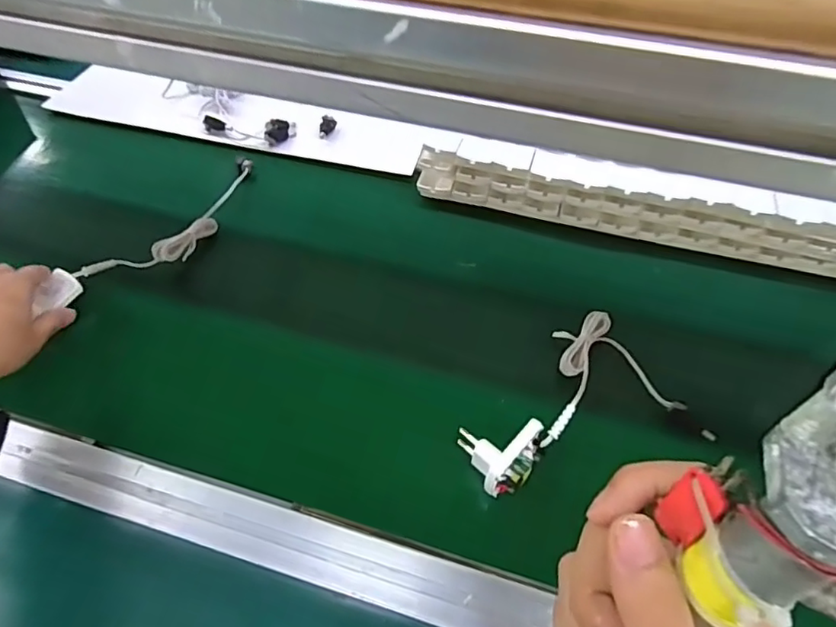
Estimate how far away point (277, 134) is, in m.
0.705
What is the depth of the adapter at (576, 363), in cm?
47.5
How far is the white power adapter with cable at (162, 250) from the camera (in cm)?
60.1
